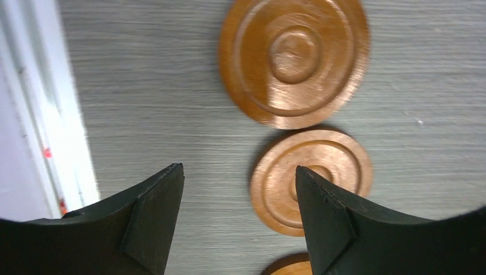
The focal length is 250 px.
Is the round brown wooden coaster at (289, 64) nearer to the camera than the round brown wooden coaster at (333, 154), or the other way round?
the round brown wooden coaster at (289, 64)
